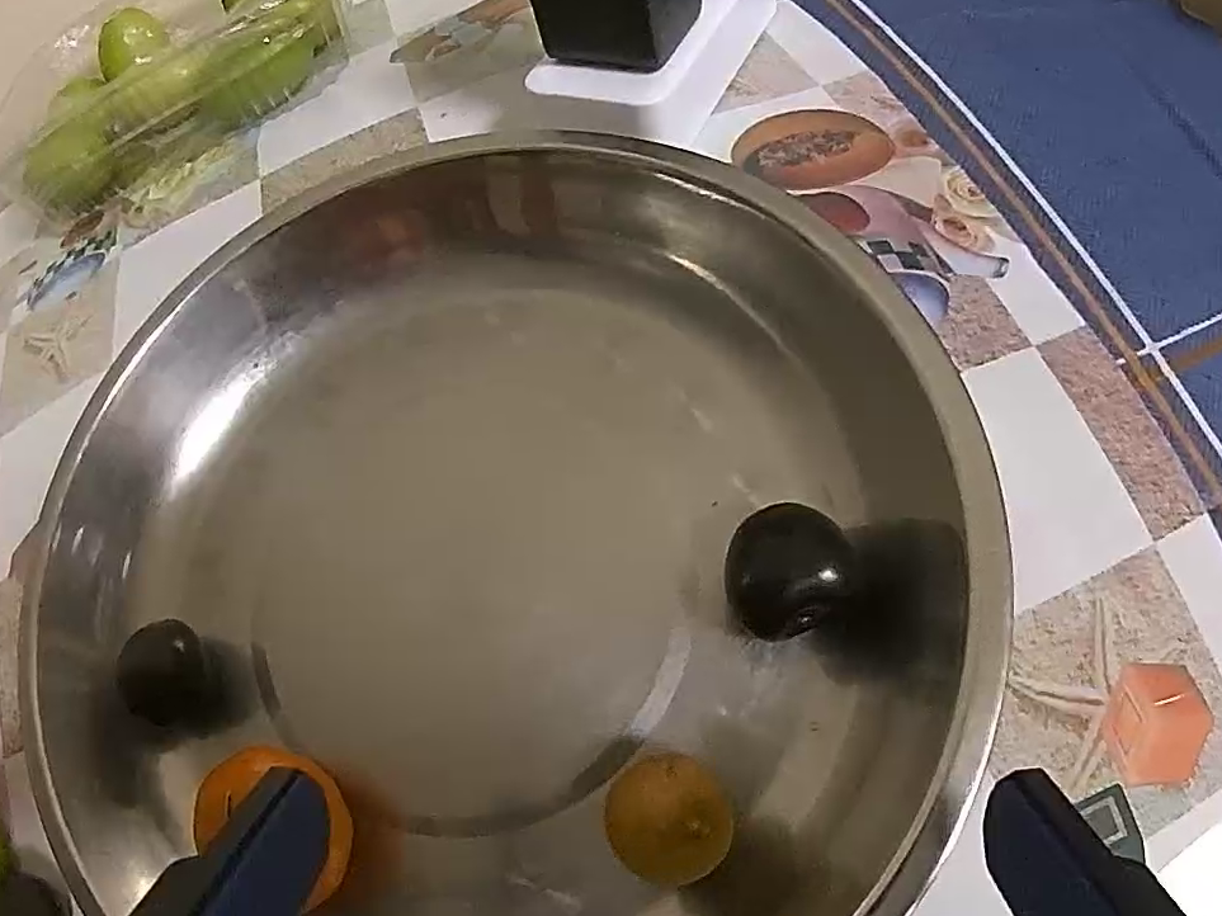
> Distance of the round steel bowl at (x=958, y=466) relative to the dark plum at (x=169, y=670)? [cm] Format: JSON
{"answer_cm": 18.1}
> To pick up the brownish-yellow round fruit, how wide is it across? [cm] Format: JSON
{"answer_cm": 2.5}
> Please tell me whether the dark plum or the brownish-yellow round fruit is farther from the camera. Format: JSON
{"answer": "dark plum"}
